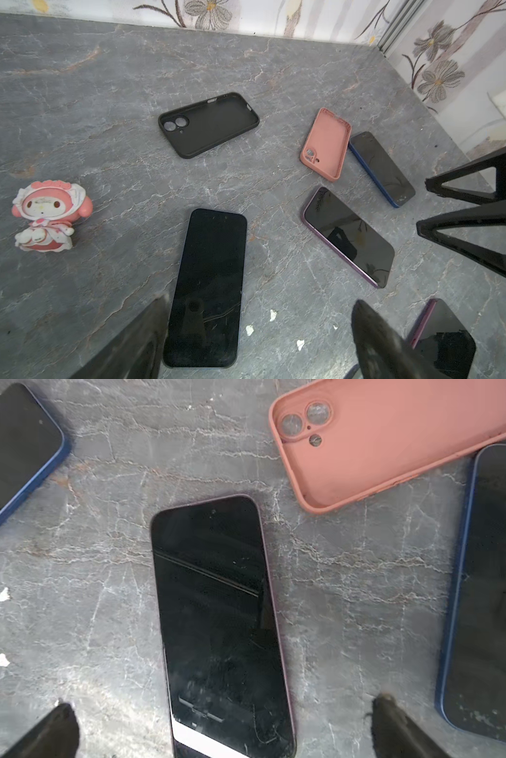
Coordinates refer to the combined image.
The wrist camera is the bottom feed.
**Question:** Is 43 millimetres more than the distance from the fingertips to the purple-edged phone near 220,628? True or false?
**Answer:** False

